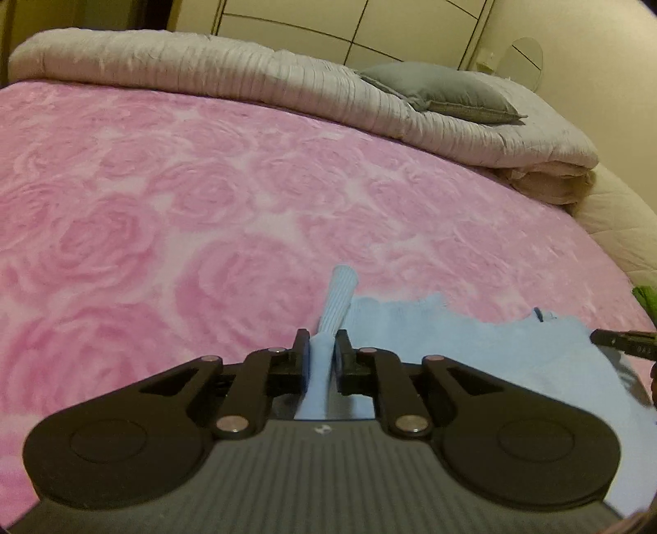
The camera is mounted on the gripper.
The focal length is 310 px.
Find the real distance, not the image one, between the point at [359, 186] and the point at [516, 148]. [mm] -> 639 mm
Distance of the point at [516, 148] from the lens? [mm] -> 710 mm
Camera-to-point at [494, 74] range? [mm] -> 1590 mm
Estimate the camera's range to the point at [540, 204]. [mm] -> 804 mm
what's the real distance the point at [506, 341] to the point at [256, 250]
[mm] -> 233 mm
